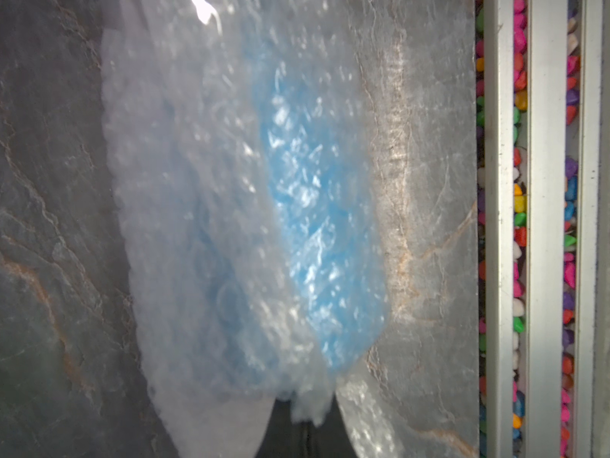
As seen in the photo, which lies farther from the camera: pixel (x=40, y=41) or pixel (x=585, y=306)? pixel (x=585, y=306)
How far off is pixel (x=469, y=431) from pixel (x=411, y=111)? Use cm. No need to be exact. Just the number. 18
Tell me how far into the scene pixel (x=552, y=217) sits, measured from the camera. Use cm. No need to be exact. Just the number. 15
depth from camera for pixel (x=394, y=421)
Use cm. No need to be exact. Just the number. 16
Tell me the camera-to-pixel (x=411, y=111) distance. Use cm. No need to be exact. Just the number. 14
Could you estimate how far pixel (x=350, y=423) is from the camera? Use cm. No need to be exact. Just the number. 15
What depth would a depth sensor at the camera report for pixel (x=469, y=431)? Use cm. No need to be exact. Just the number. 16
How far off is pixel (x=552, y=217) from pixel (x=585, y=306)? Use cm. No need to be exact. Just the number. 6
